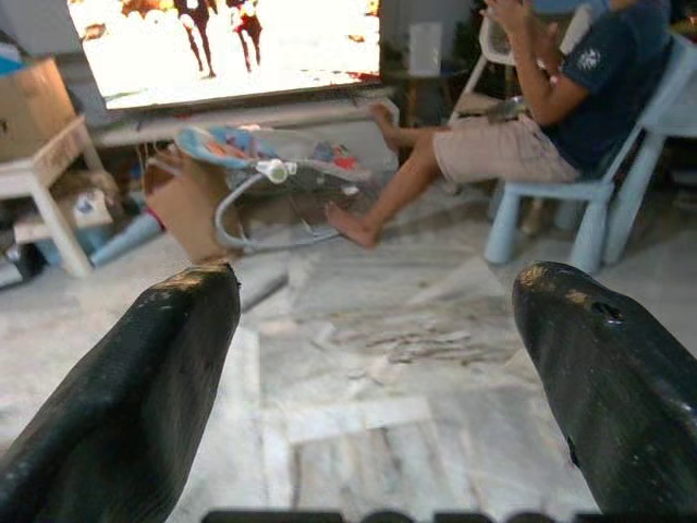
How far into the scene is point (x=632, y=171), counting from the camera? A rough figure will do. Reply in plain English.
Relative to the camera, point (x=632, y=171) sits at a depth of 119 cm.

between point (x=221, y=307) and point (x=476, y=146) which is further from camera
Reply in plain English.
Of the two, point (x=221, y=307) and point (x=476, y=146), the farther is point (x=476, y=146).

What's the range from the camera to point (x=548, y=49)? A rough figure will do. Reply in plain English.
Relative to the camera, point (x=548, y=49) sits at a depth of 112 cm.

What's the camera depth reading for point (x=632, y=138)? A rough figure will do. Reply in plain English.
The depth at point (x=632, y=138) is 111 cm.

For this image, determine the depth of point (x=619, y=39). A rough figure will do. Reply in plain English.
The z-distance from the camera to point (x=619, y=39) is 95 cm.

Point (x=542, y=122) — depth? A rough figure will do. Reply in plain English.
The depth at point (x=542, y=122) is 110 cm.

